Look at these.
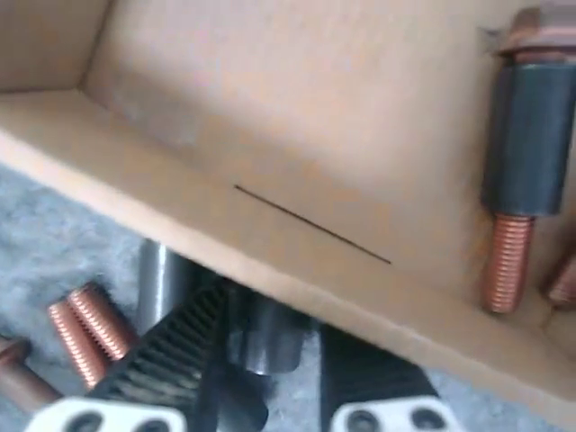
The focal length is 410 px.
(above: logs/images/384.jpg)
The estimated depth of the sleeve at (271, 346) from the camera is twelve centimetres.
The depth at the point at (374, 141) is twelve centimetres.
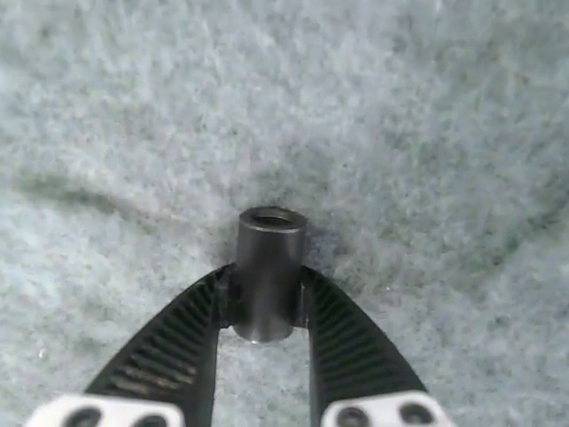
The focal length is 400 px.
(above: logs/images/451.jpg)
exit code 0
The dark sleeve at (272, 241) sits eleven centimetres from the camera.
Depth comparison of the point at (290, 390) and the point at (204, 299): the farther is the point at (290, 390).
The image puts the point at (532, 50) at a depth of ten centimetres.
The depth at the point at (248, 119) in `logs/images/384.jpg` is twelve centimetres.
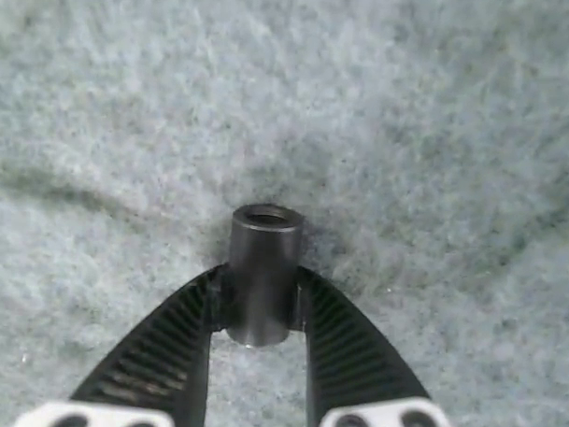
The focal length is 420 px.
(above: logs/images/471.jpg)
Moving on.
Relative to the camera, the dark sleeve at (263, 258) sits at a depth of eleven centimetres.
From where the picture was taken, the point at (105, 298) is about thirteen centimetres away.
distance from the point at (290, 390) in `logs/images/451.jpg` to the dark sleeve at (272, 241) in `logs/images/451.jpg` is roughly seven centimetres
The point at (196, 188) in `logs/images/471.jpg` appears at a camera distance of twelve centimetres.
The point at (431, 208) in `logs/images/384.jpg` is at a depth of twelve centimetres.
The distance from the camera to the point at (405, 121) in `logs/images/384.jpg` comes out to twelve centimetres.
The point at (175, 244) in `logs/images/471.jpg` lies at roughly thirteen centimetres from the camera.
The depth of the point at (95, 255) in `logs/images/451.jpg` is thirteen centimetres.
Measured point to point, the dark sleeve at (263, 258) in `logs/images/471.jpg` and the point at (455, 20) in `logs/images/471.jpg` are seven centimetres apart.
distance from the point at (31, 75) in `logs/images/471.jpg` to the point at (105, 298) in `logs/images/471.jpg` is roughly seven centimetres
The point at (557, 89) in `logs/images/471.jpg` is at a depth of eleven centimetres.
